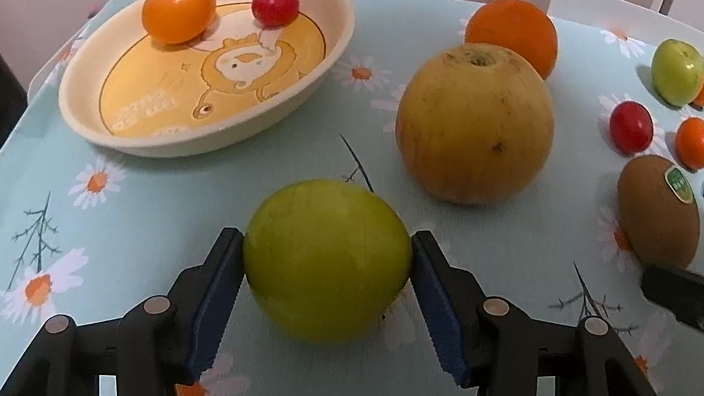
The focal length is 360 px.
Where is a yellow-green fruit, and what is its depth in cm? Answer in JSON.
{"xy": [328, 262], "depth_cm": 9.1}
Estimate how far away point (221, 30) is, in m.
0.258
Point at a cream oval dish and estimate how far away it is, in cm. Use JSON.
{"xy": [93, 116], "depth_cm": 19.1}
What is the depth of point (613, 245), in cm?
13.0
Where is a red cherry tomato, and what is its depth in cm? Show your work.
Position in the image: (275, 6)
Edges: (251, 11), (300, 3)
Size in pixels = √((300 - 251)² + (11 - 3)²) = 50 px
Real size ≈ 3.5 cm
Distance from the camera = focal length × real size / size in pixels = 360 × 3.5 / 50 = 25.2 cm
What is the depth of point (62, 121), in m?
0.204
